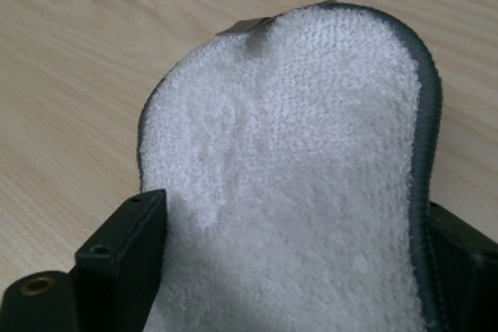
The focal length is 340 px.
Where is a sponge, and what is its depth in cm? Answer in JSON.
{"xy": [292, 116], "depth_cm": 9.1}
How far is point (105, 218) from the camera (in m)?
0.125
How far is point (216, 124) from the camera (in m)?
0.097
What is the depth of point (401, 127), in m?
0.083
